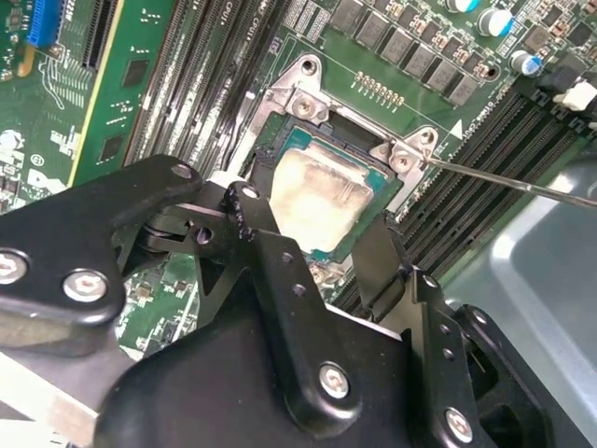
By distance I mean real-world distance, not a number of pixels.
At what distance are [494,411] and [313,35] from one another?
0.419 ft

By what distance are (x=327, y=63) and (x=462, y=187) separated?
79 mm

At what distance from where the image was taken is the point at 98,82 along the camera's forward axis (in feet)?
0.349

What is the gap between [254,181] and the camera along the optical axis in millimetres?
128

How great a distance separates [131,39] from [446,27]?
0.344 ft

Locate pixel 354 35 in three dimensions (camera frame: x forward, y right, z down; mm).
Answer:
(129, 20, -65)

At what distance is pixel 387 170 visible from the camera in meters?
0.155

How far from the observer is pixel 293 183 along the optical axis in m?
0.154

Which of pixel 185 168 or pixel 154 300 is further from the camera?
pixel 154 300

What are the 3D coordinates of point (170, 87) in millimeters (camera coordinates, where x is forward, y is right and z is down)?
(138, -47, -50)

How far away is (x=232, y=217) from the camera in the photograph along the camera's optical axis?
10.4cm

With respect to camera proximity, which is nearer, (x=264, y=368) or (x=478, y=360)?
(x=264, y=368)

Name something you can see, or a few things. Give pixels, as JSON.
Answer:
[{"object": "lever", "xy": [522, 183]}]

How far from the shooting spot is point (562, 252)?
15.2cm

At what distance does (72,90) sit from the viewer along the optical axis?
0.459 feet

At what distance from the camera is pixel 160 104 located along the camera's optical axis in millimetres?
141
